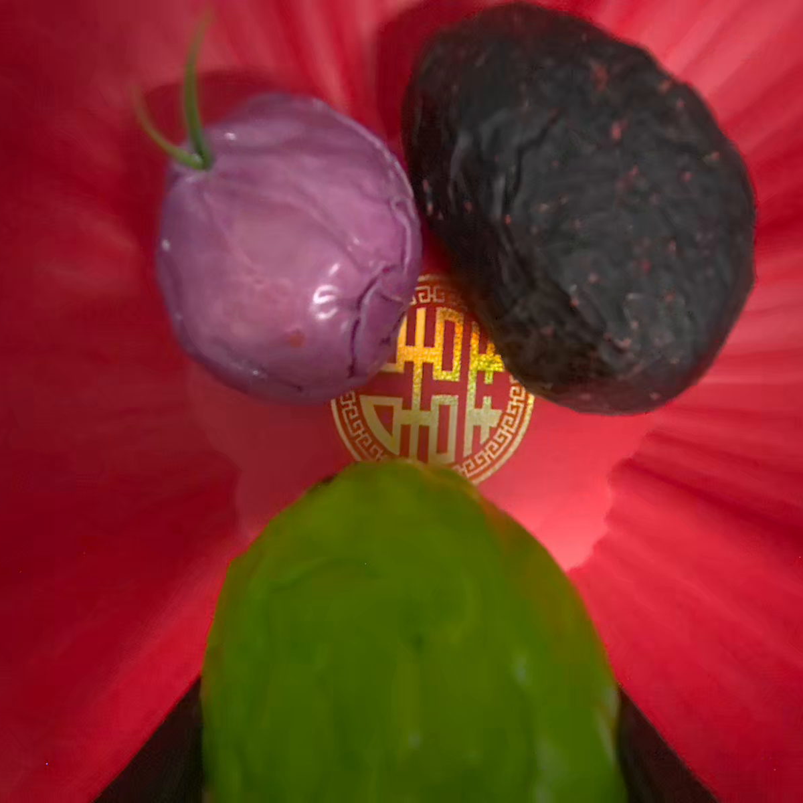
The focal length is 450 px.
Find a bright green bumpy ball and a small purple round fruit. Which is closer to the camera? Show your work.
Bright green bumpy ball: at (408, 673), depth ≈ 5.7 cm
Small purple round fruit: at (288, 246), depth ≈ 7.8 cm
Compare the depths: 5.7 < 7.8
Closer: bright green bumpy ball
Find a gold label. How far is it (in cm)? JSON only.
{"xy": [444, 408], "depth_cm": 13.3}
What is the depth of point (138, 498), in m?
0.118
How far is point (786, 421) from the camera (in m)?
0.120
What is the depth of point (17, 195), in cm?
9.6
